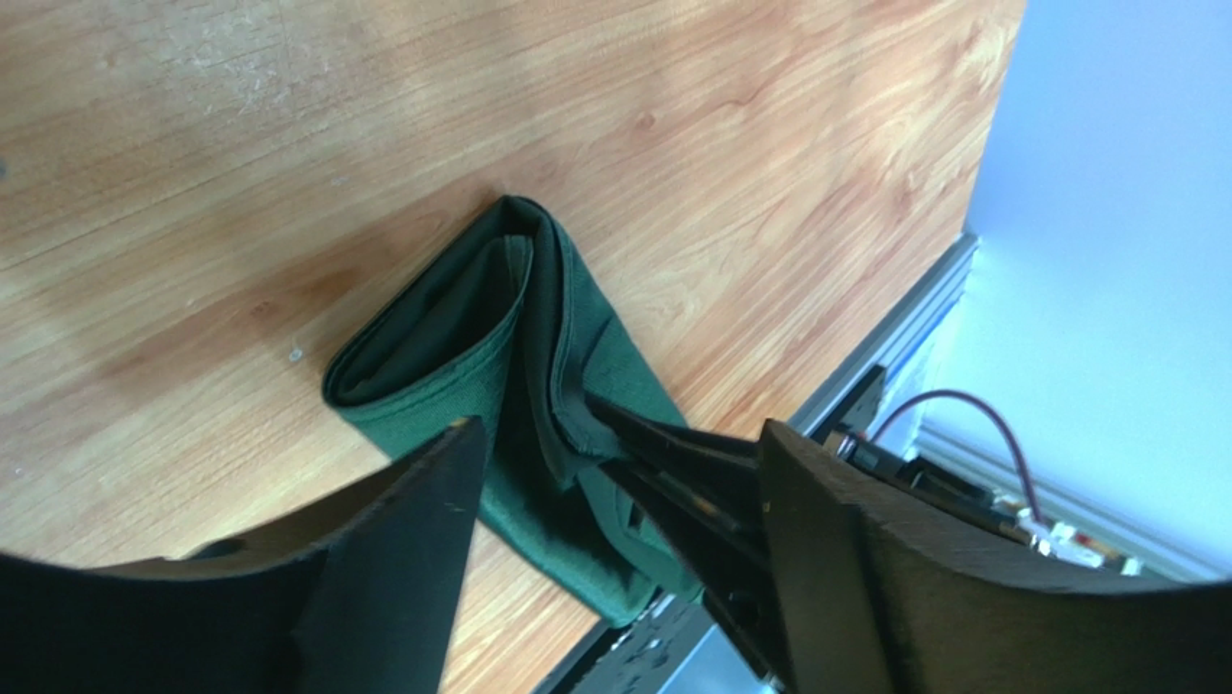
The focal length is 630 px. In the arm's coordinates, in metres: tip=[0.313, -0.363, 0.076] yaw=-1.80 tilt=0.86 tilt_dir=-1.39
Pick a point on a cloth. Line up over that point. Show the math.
Cloth: pixel (498, 340)
Spot straight below the gripper: (497, 352)
Offset right in the picture ≈ 0.000 m
Offset up in the picture ≈ 0.003 m
Picture right, in the arm's axes = (cos(yaw), sin(yaw)) = (cos(-1.80), sin(-1.80)) = (-0.227, -0.974)
Picture up, in the arm's axes = (-sin(yaw), cos(yaw)) = (0.974, -0.227)
Move = offset right × picture right + offset up × picture up = 0.000 × (-0.227, -0.974) + 0.003 × (0.974, -0.227) = (0.003, -0.001) m
Target = tip + move = (0.313, -0.363) + (0.003, -0.001) = (0.316, -0.364) m
Distance to move = √(0.003² + (-0.001)²) = 0.003 m
Lined up before moving (within 0.02 m)? 0.003 < 0.02, so yes
